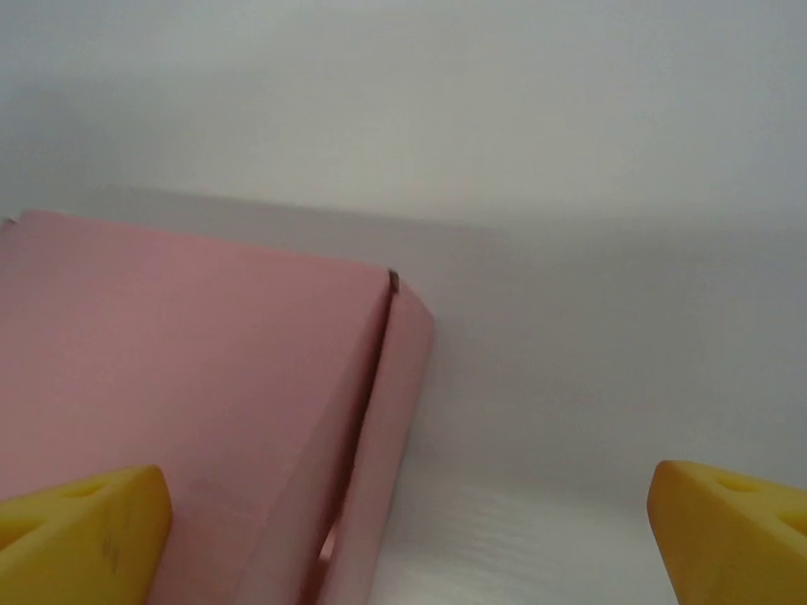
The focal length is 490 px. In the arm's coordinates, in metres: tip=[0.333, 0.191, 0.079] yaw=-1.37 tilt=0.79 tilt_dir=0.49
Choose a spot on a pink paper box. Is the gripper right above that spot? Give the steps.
Pink paper box: at (256, 371)
Going straight down, the gripper lands at: (467, 474)
Gap right in the picture: about -0.037 m
Gap up in the picture: about 0.024 m
Picture right, in the arm's axes = (cos(yaw), sin(yaw)) = (cos(-1.37), sin(-1.37)) = (0.199, -0.980)
Picture up, in the arm's axes = (-sin(yaw), cos(yaw)) = (0.980, 0.199)
Move = gap right * picture right + gap up * picture up = -0.037 * (0.199, -0.980) + 0.024 * (0.980, 0.199) = (0.016, 0.041) m
Goal = tip + move = (0.333, 0.191) + (0.016, 0.041) = (0.349, 0.232) m
Length of the move = sqrt(0.016^2 + 0.041^2) = 0.044 m
Lined up (within 0.02 m)? 0.044 >= 0.02, so no
